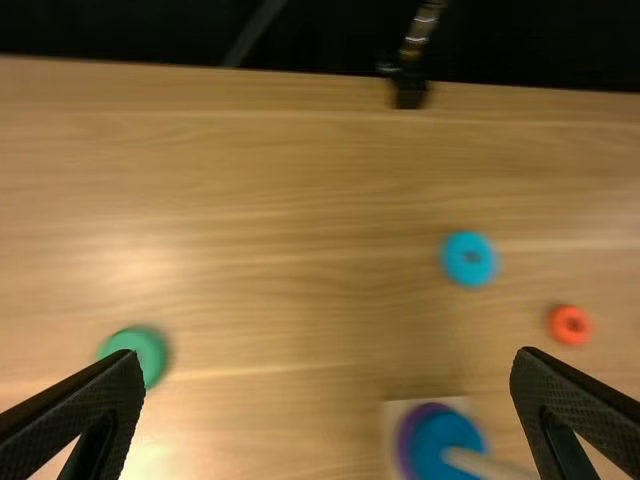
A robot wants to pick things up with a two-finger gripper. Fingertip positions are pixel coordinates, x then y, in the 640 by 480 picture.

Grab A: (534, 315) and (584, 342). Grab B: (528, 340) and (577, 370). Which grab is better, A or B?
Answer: A

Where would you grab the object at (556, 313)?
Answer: [[551, 298], [569, 354]]

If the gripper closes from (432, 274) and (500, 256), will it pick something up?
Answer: Yes

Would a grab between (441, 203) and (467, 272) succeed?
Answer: No

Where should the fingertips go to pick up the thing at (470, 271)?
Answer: [[446, 229], [486, 294]]

